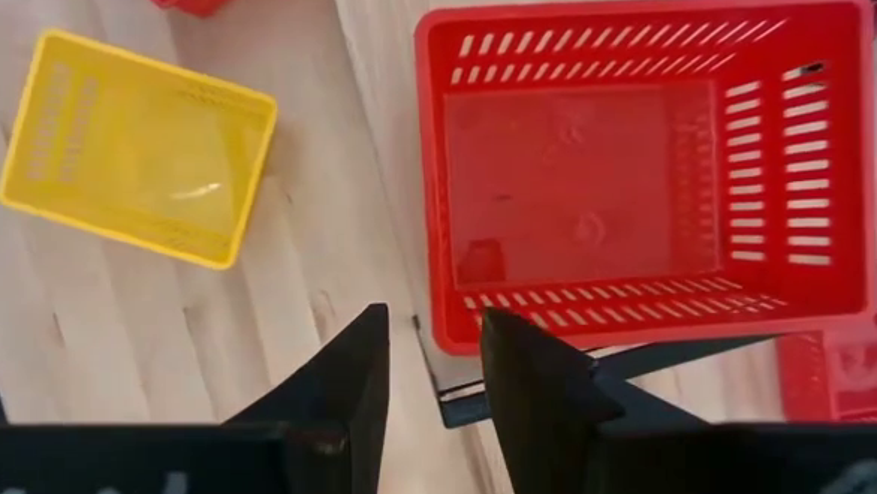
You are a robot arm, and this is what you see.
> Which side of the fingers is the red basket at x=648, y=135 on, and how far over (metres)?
0.102 metres right
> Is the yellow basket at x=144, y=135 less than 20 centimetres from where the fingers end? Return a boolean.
false
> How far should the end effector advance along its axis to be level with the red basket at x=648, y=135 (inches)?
4.8 inches
